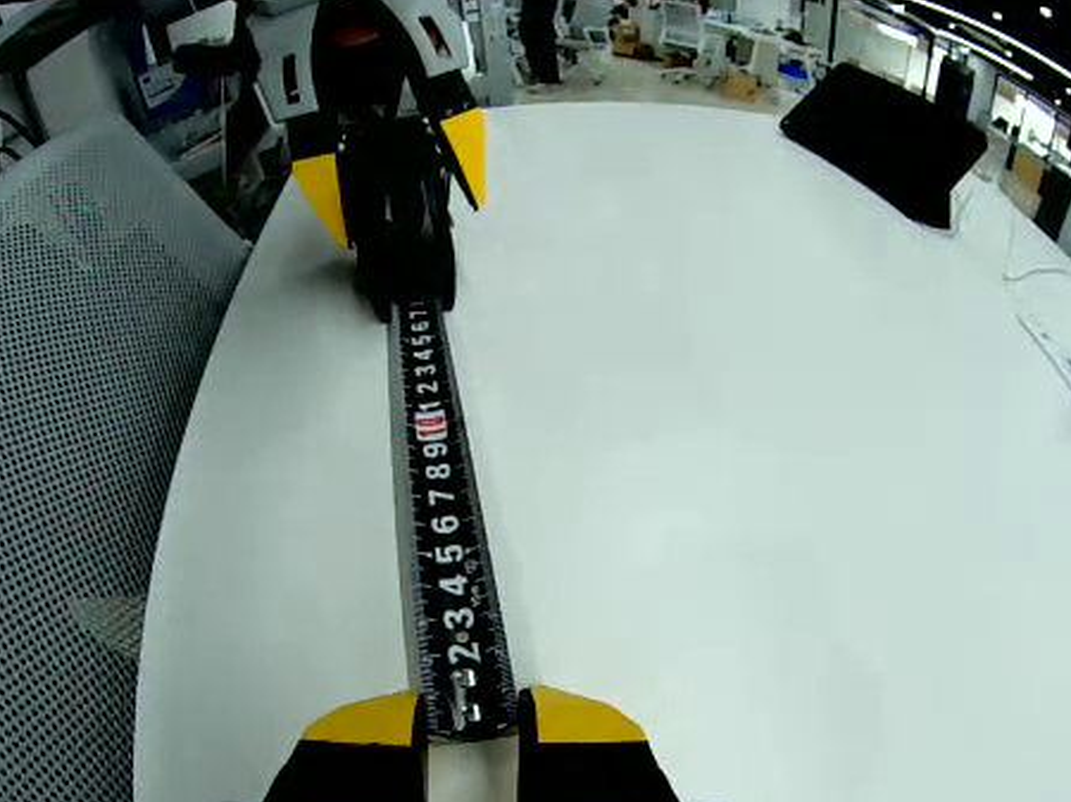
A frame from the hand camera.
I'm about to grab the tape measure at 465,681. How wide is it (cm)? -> 2.5 cm
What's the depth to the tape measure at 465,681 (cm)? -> 11.7 cm
